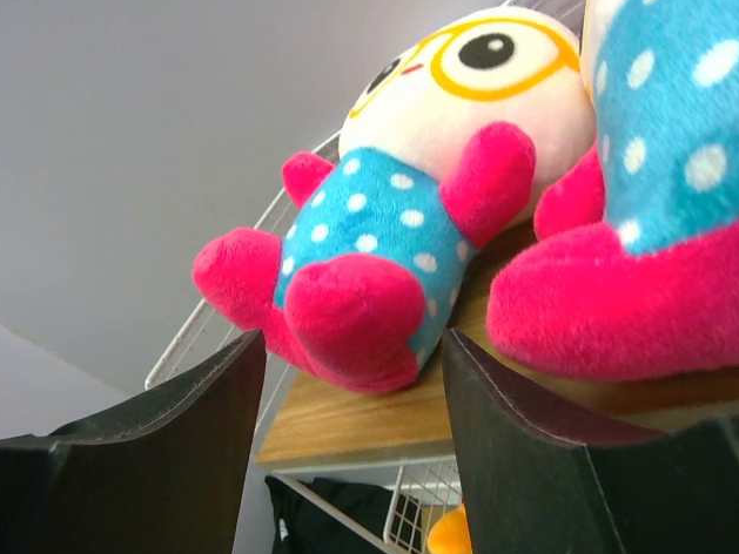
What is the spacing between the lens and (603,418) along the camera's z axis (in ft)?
0.255

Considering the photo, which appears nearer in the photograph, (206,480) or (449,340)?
(206,480)

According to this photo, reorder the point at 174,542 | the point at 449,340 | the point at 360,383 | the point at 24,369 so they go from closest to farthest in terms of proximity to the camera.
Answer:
the point at 174,542
the point at 449,340
the point at 360,383
the point at 24,369

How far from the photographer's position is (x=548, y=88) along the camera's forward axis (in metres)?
0.165

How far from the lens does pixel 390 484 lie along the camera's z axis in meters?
0.722

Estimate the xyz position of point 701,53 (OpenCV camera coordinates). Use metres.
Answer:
(0.061, -0.041, 0.083)

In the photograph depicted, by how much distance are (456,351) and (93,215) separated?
0.450 m

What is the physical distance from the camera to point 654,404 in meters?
0.115

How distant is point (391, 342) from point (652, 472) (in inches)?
4.27

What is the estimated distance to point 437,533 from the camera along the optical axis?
267mm

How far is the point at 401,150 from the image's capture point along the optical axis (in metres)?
0.181

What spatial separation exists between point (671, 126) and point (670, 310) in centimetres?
3.4

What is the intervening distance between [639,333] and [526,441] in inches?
1.55

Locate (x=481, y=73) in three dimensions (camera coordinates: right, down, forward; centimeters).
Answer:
(4.3, -7.8, 17.5)

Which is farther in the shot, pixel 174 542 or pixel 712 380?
pixel 712 380

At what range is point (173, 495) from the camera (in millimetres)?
79

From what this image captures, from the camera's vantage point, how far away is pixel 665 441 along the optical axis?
4.0cm

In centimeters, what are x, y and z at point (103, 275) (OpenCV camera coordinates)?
(-30.0, -0.2, 51.8)

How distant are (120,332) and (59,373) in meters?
0.209

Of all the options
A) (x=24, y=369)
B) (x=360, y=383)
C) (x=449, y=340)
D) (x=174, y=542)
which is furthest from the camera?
(x=24, y=369)

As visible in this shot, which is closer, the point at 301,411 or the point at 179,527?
the point at 179,527

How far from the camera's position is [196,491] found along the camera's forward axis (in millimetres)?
89

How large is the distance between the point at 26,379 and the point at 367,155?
29.16 inches
